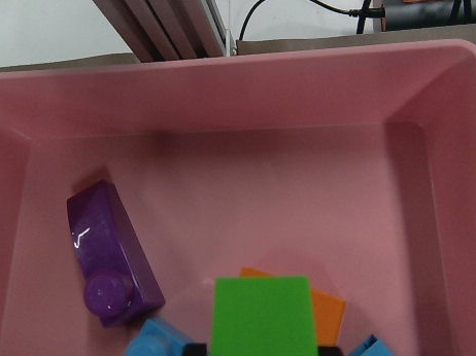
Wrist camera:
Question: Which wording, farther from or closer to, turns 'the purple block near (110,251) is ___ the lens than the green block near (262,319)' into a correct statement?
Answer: Farther from

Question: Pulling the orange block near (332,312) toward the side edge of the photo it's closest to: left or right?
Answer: Right

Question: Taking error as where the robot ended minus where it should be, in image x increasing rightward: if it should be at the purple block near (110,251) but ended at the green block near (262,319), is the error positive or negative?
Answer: Positive

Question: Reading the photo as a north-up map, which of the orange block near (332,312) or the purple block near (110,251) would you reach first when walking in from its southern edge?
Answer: The orange block

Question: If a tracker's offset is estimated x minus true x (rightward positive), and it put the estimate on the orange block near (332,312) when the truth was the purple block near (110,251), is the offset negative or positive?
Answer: Positive

